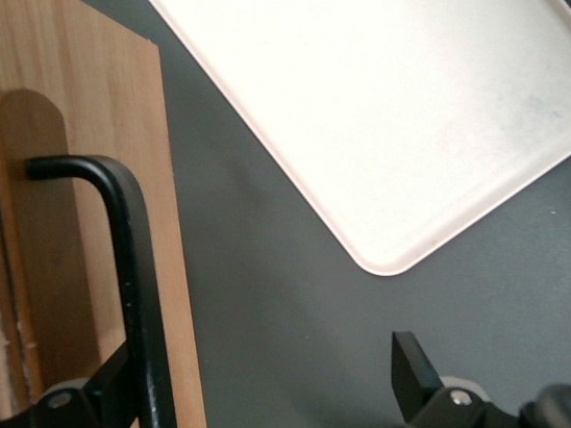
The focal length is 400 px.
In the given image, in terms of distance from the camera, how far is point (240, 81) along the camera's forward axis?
38.0 cm

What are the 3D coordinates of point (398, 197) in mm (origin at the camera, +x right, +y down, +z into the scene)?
(106, -16, 375)

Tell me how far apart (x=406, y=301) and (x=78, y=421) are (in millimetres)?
345

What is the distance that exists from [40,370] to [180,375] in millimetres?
108

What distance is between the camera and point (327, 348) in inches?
16.24

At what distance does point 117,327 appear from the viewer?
0.169 meters

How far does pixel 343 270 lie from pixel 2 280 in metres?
0.312

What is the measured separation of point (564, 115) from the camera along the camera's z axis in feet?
1.112

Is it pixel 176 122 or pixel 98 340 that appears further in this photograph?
pixel 176 122

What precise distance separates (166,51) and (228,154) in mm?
117

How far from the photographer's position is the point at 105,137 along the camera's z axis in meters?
0.181

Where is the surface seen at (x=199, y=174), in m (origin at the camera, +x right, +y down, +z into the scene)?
(-0.086, -0.040, 0.404)

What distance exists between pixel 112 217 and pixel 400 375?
0.101 meters

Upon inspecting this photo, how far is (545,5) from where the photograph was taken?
326mm

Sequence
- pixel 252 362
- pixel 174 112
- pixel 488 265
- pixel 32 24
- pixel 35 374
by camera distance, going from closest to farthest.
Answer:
pixel 35 374 < pixel 32 24 < pixel 488 265 < pixel 174 112 < pixel 252 362

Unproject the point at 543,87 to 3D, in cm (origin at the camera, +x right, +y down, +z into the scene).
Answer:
(22.4, -11.0, 33.8)

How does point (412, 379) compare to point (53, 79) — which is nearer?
point (412, 379)

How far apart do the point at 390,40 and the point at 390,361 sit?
0.310m

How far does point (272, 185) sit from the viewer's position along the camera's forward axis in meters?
0.394

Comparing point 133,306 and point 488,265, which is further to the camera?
point 488,265

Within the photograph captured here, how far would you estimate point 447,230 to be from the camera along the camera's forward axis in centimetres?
37.2

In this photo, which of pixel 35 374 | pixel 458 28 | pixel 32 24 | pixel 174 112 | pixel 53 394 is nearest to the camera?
pixel 53 394

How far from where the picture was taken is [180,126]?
39.9 centimetres
